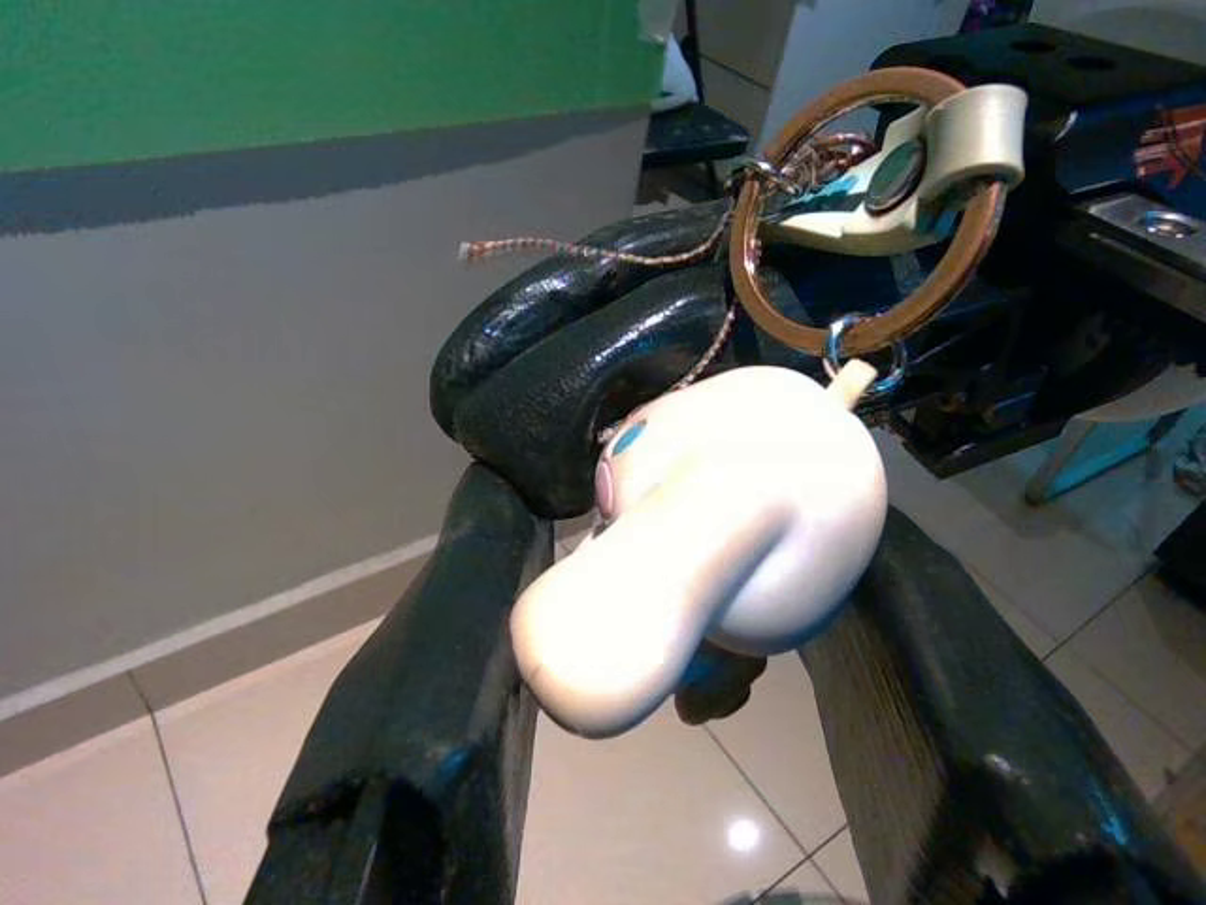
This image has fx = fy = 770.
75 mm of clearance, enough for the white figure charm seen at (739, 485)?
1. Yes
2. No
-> 1
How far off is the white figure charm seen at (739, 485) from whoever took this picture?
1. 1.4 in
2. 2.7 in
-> 2
